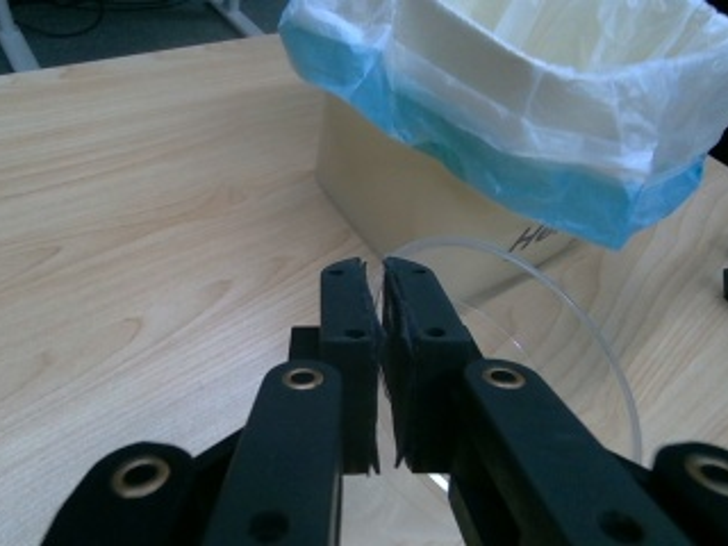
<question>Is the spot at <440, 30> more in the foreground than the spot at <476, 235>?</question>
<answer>Yes</answer>
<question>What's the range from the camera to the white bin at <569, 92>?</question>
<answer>176 mm, roughly.</answer>
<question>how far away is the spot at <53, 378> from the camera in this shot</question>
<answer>About 206 mm.</answer>
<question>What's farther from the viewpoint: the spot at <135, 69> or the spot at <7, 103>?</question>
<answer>It would be the spot at <135, 69>.</answer>
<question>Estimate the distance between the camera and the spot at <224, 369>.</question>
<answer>230 mm, roughly.</answer>
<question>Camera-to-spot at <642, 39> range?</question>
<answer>276 mm from the camera.</answer>
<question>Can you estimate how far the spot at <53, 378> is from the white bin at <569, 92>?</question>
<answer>Around 237 mm, point to point.</answer>
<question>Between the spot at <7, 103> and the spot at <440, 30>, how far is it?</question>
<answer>I'd say 292 mm.</answer>
